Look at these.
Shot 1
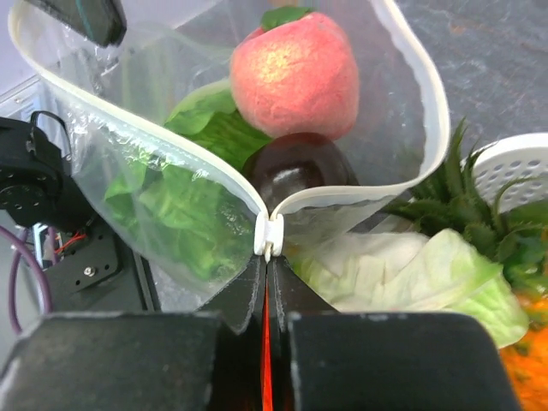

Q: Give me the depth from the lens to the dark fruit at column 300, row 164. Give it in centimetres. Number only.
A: 16.3
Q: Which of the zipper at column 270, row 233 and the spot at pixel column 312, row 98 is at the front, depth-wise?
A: zipper at column 270, row 233
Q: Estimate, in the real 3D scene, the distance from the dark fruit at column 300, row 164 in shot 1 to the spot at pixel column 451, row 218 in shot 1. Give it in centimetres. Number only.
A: 10.0
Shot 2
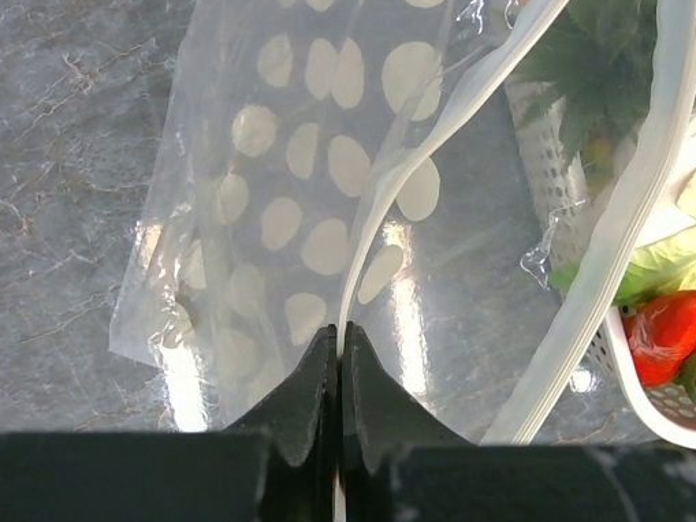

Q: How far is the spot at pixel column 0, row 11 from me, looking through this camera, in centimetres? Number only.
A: 29.0
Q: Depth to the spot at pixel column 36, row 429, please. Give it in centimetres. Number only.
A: 31.3
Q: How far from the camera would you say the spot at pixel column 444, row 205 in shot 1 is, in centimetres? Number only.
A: 19.4
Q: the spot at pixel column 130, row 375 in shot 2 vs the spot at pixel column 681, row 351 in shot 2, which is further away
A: spot at pixel column 130, row 375 in shot 2
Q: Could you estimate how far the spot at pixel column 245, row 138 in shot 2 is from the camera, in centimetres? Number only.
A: 32.3
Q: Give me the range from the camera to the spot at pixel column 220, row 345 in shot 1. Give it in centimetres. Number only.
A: 3.6
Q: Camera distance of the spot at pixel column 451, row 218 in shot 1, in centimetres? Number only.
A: 19.4
